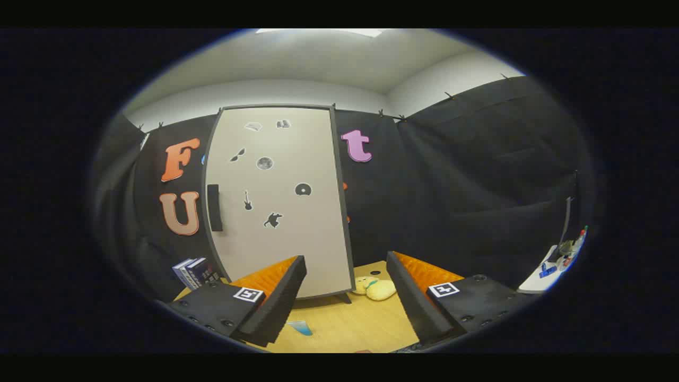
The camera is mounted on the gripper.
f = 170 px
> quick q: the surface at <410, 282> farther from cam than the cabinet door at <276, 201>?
Nope
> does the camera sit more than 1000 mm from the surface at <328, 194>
Nope
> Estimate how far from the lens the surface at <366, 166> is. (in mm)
~1137 mm
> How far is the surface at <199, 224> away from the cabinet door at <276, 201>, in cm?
~62.4 cm
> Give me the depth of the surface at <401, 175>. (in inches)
~48.6 in
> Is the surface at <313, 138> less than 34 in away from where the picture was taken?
Yep
